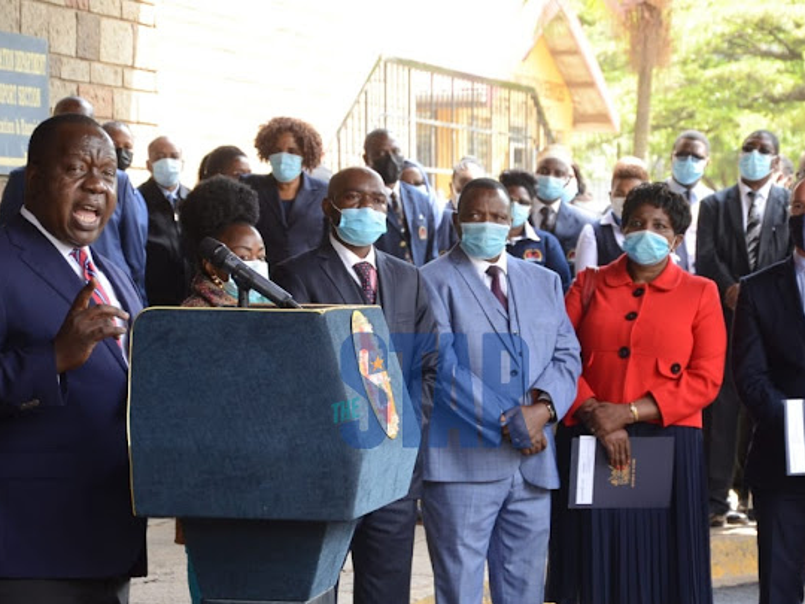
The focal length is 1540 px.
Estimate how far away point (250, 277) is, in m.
3.24
